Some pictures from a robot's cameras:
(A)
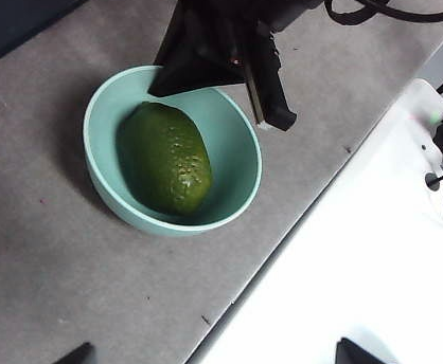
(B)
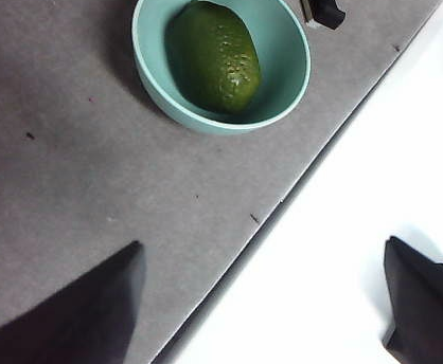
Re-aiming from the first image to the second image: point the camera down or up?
down
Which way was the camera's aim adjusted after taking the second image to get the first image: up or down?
up
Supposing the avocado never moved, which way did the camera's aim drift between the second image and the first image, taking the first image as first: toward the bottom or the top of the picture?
the bottom
